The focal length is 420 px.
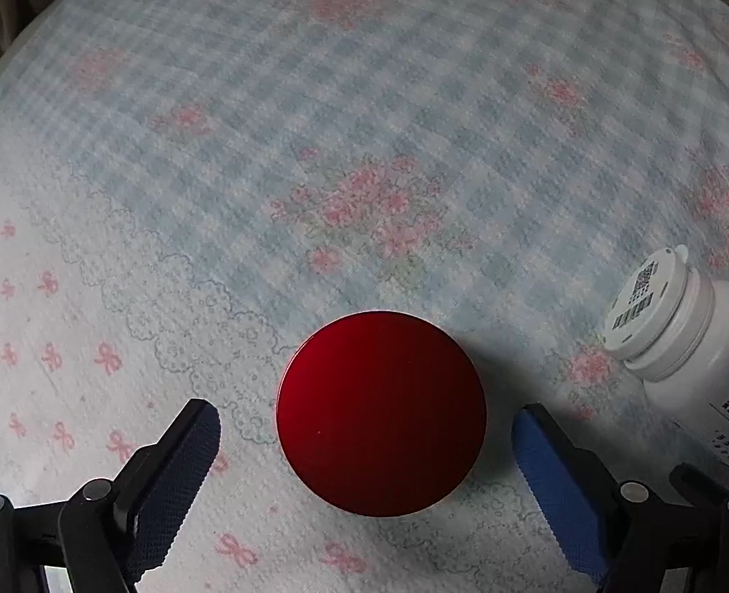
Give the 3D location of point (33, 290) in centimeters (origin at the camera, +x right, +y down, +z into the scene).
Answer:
(-17.0, -0.3, 16.3)

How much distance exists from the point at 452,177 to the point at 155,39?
0.636 ft

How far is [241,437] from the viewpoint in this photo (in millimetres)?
137

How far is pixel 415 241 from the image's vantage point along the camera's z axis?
5.63 inches

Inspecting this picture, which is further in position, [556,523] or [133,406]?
[133,406]

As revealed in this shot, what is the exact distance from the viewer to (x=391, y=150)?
15.1 centimetres

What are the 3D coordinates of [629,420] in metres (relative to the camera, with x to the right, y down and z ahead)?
(0.094, 0.044, 0.121)

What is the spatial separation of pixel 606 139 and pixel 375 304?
11.6 centimetres

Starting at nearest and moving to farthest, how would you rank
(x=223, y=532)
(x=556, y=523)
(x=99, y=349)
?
1. (x=556, y=523)
2. (x=223, y=532)
3. (x=99, y=349)

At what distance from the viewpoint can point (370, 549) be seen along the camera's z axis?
0.12 metres

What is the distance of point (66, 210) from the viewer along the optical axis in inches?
6.67

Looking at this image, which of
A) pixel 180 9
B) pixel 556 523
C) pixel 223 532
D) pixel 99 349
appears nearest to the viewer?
pixel 556 523

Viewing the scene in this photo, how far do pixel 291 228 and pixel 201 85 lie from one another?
9.6cm

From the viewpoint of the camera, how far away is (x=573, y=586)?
11.1 cm

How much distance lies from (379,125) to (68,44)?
257 millimetres

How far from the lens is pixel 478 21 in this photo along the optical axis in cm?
16.0

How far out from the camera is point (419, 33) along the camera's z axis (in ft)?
0.53

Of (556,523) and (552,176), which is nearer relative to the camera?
(556,523)

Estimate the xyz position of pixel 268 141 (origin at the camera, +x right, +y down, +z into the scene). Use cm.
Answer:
(-4.0, -6.3, 15.9)

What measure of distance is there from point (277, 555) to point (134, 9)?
1.057 feet

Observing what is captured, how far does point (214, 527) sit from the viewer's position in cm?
13.0

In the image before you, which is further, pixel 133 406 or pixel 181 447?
pixel 133 406

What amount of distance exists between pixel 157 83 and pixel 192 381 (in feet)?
0.51
